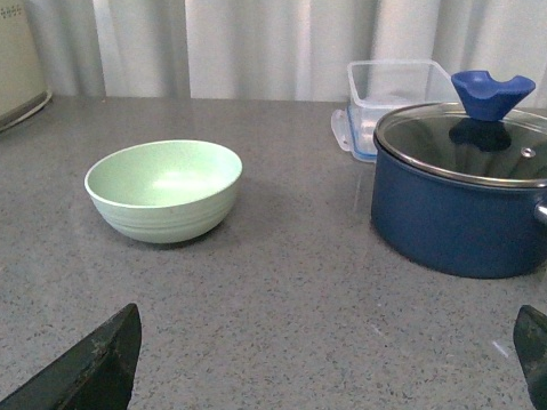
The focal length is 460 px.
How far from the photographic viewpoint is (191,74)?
0.76 metres

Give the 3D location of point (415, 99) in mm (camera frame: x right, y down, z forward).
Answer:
(228, -169, 730)

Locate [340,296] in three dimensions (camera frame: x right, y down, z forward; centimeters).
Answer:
(5.0, 6.8, 33.5)

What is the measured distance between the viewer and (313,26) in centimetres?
70.2

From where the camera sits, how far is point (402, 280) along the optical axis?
1.149ft

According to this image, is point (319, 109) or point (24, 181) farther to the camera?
point (319, 109)

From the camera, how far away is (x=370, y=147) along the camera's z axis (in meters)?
0.55

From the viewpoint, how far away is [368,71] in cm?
72.1

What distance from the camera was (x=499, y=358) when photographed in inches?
11.14

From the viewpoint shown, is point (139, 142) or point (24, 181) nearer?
point (24, 181)

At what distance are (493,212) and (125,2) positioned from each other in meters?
0.64

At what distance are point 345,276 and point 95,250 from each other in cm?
21.3

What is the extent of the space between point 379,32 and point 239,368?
23.41 inches

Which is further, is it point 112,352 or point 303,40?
point 303,40

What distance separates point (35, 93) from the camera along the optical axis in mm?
712

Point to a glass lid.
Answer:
(498,163)

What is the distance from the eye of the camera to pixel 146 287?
1.138 feet

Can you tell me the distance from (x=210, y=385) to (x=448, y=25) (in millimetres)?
657
